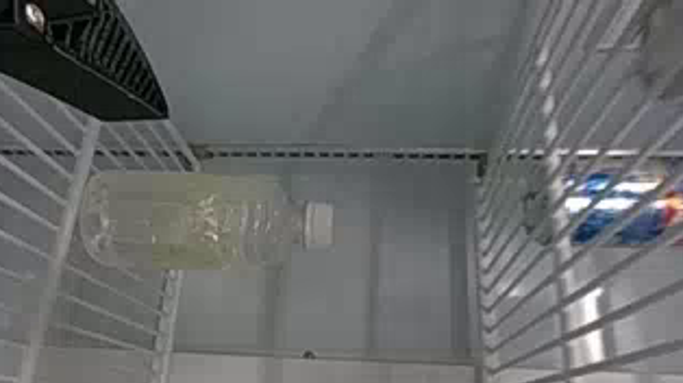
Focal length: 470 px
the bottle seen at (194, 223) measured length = 15.2 centimetres
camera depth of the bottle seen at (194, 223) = 28.0 centimetres
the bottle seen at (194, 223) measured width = 5.8 centimetres
